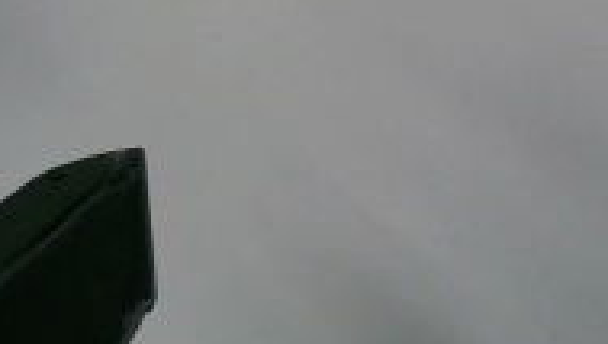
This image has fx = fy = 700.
[request] Checking: how far is pixel (455, 200) from my camera right now? Report lengths in inches.
[reply] Seen from the camera, pixel (455, 200) lies at a depth of 6.5 in.
[request] Checking: how far is pixel (574, 104) from my camera right now? Report lengths in inches.
[reply] Seen from the camera, pixel (574, 104) lies at a depth of 6.6 in.
[request] Checking: how far is pixel (525, 94) from my camera right now? Report lengths in inches.
[reply] Seen from the camera, pixel (525, 94) lies at a depth of 6.9 in.
[request] Checking: how far is pixel (91, 307) from my camera right now? Report lengths in inches.
[reply] Seen from the camera, pixel (91, 307) lies at a depth of 3.2 in.
[request] Checking: how far is pixel (291, 24) from my camera right now? Report lengths in inches.
[reply] Seen from the camera, pixel (291, 24) lies at a depth of 8.8 in.
[request] Checking: how far is pixel (120, 313) from my camera right now? Report lengths in inches.
[reply] Seen from the camera, pixel (120, 313) lies at a depth of 3.4 in.
[request] what is distance of pixel (381, 53) to the camera
Report lengths in inches.
[reply] The distance from the camera to pixel (381, 53) is 8.0 in.
